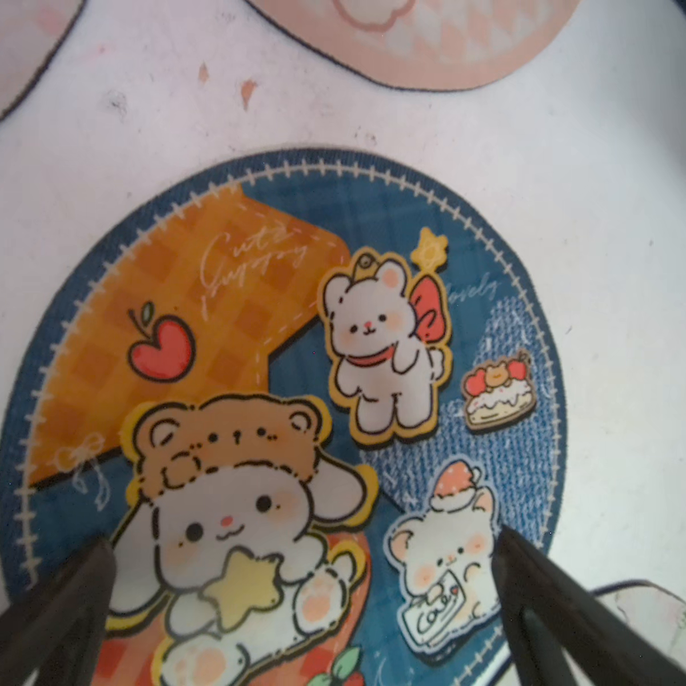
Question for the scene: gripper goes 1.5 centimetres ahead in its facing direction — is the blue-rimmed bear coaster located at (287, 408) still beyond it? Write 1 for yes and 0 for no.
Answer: 1
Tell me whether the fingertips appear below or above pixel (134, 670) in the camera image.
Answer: above
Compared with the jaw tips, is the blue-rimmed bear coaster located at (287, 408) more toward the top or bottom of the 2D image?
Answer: top
